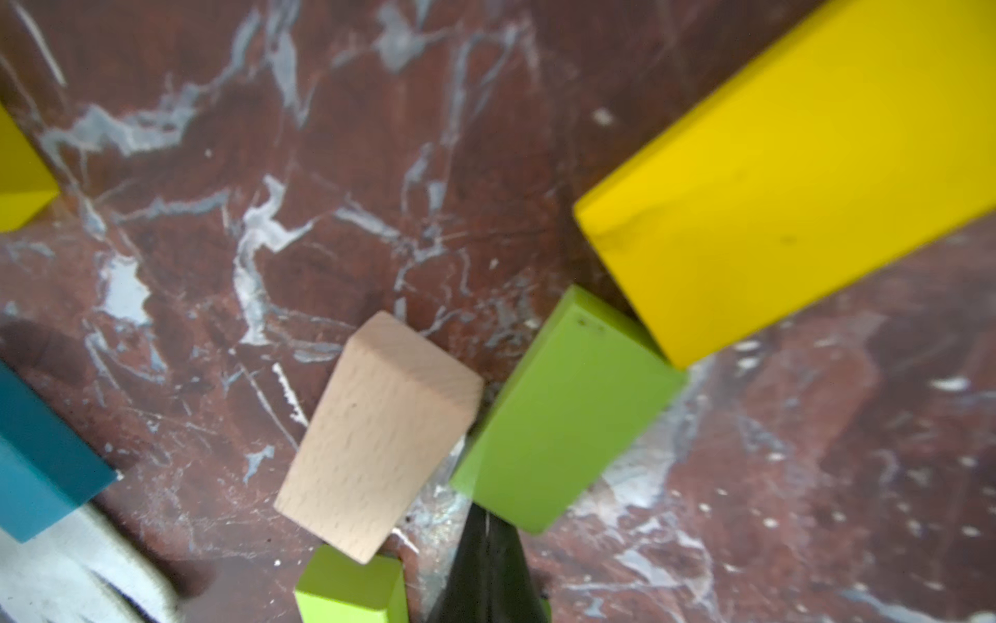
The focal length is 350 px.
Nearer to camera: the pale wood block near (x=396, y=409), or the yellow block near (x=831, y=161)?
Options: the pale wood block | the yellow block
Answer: the yellow block
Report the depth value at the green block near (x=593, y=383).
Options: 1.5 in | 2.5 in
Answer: 2.5 in
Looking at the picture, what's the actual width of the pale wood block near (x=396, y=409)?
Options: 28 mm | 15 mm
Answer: 28 mm
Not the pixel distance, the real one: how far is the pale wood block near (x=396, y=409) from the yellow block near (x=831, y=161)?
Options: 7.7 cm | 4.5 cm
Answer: 7.7 cm
